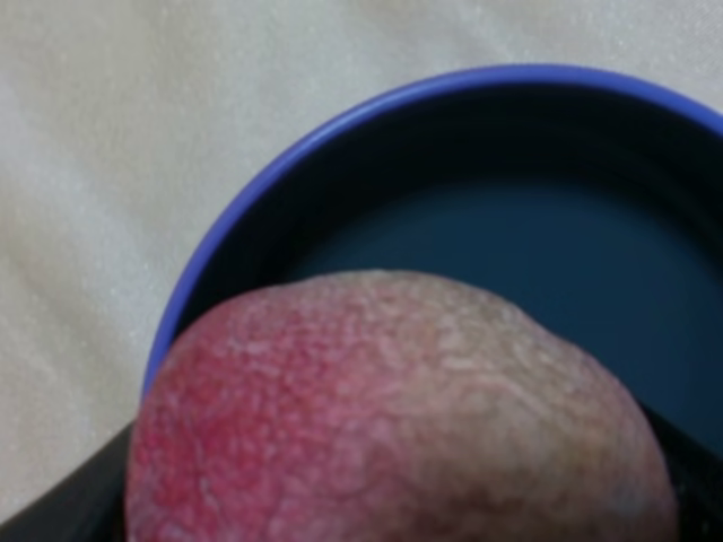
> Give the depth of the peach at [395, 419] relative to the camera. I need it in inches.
3 in
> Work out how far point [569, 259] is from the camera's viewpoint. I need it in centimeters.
17 cm
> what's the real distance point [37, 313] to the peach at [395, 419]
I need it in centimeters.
13 cm
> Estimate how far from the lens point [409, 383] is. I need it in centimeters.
7 cm
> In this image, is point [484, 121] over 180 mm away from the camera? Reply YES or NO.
NO
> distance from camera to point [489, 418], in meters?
0.07 m
